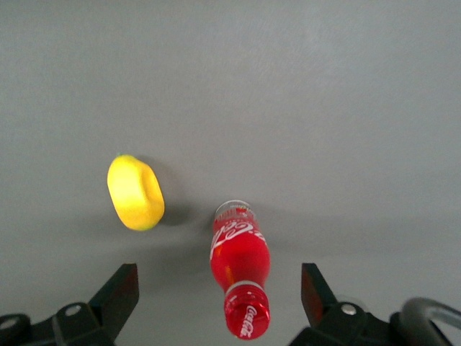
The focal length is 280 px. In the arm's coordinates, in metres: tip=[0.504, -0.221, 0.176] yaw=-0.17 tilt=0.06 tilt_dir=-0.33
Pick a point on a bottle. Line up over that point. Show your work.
Bottle: at (240, 259)
Spot straight below the gripper: (217, 198)
Error right in the picture ≈ 0.017 m
Error up in the picture ≈ -0.014 m
Picture right, in the arm's axes = (cos(yaw), sin(yaw)) = (cos(-0.17), sin(-0.17)) = (0.986, -0.169)
Picture up, in the arm's axes = (-sin(yaw), cos(yaw)) = (0.169, 0.986)
Move = error right · picture right + error up · picture up = 0.017 · (0.986, -0.169) + (-0.014) · (0.169, 0.986) = (0.014, -0.017) m
Goal = tip + move = (0.504, -0.221) + (0.014, -0.017) = (0.518, -0.238) m
Distance to move = √(0.014² + (-0.017)²) = 0.022 m
Lined up before moving (within 0.02 m)? 0.022 ≥ 0.02, so no
